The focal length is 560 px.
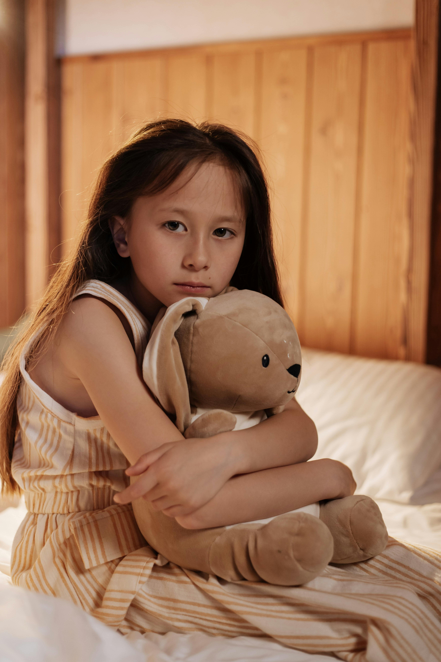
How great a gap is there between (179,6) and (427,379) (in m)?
1.64

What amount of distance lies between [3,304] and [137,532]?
6.10 feet

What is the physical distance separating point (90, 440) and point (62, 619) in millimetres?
281

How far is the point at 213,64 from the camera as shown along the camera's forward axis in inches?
81.7

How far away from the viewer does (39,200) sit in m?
2.38

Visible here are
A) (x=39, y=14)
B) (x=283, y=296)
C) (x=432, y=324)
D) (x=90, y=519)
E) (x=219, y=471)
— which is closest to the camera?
(x=219, y=471)

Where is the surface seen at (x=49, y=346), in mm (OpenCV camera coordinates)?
(-251, 22, 815)

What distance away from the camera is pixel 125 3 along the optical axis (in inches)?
85.9

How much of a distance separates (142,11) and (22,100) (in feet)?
2.07

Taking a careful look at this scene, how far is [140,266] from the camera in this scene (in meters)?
0.82

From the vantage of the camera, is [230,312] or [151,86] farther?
[151,86]

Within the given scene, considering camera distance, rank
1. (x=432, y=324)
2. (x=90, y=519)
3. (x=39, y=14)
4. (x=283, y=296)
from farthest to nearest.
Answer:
(x=39, y=14) > (x=432, y=324) > (x=283, y=296) > (x=90, y=519)

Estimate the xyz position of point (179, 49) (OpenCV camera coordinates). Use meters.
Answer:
(-0.15, -1.07, 2.11)

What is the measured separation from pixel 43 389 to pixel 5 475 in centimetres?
21

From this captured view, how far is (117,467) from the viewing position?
836mm

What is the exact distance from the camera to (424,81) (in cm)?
172

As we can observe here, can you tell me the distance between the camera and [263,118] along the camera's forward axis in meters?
2.03

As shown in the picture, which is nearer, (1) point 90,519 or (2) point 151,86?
(1) point 90,519

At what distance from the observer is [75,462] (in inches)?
32.3

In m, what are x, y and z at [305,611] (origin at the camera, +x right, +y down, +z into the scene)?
(0.10, 0.33, 0.66)

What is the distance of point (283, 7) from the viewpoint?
196cm

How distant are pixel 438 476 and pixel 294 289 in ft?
3.03

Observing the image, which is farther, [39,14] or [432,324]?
[39,14]
